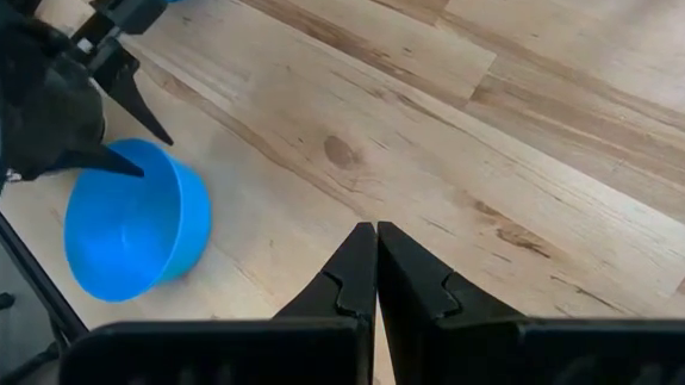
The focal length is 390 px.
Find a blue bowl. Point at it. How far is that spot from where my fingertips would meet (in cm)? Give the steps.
Where the fingertips would meet: at (380, 238), depth ≈ 10.9 cm
Blue bowl: at (137, 218), depth ≈ 33.9 cm
Ahead = object depth − fingertip depth = 33.9 − 10.9 = 23.0 cm
Right of the fingertips ≈ -19.1 cm
Down from the fingertips ≈ 2.2 cm
Straight-line distance = √(ahead² + right² + down²) = √(23.0² + (-19.1)² + 2.2²) = 30.0 cm
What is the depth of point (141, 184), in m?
0.34
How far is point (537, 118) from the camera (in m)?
0.24
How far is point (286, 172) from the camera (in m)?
0.30
